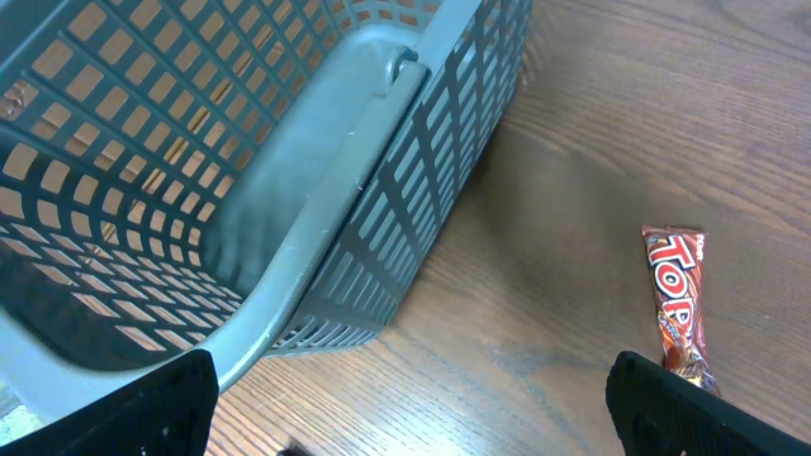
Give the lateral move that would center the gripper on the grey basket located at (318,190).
left 31 mm
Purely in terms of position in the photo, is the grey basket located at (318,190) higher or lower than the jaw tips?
higher
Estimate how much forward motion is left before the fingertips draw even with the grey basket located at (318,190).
66 mm
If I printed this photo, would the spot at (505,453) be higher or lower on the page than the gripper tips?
lower
